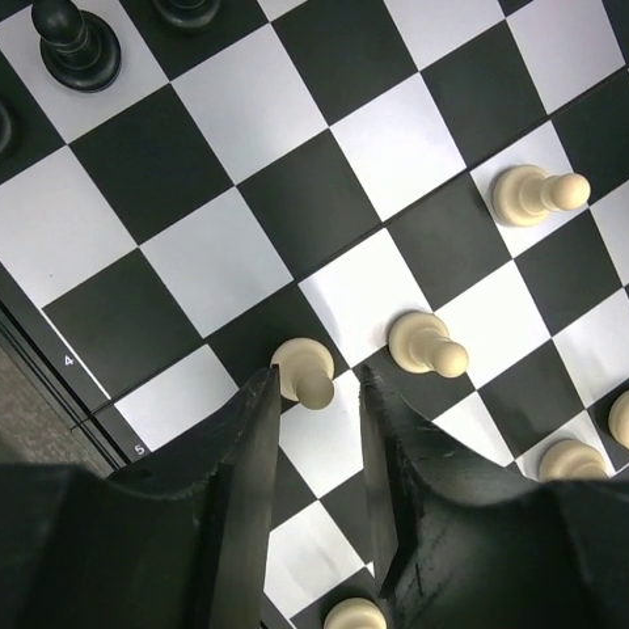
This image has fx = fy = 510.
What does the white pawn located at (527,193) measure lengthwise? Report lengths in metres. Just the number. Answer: 0.031
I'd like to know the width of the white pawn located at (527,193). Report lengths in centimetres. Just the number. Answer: 1.7
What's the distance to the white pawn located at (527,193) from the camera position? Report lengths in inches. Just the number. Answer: 6.6
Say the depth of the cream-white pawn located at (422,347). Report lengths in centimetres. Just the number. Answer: 16.4
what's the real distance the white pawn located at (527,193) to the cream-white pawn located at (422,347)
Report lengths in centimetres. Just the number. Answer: 6.1
